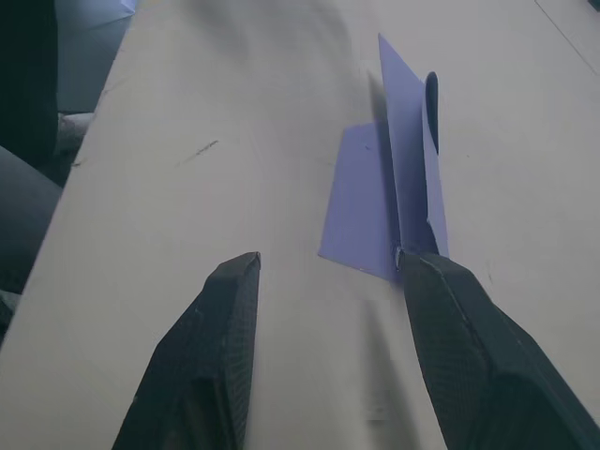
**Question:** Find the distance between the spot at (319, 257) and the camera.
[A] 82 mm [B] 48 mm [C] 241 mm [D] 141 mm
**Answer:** [D] 141 mm

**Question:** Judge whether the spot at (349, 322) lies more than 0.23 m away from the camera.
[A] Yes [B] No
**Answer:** [B] No

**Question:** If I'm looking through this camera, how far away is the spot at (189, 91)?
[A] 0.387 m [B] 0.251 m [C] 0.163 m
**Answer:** [C] 0.163 m

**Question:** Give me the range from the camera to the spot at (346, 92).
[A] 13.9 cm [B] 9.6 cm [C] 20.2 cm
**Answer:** [C] 20.2 cm

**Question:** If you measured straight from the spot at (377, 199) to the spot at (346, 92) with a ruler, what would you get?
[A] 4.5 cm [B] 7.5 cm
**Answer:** [B] 7.5 cm

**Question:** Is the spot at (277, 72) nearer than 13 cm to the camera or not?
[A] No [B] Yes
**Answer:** [A] No

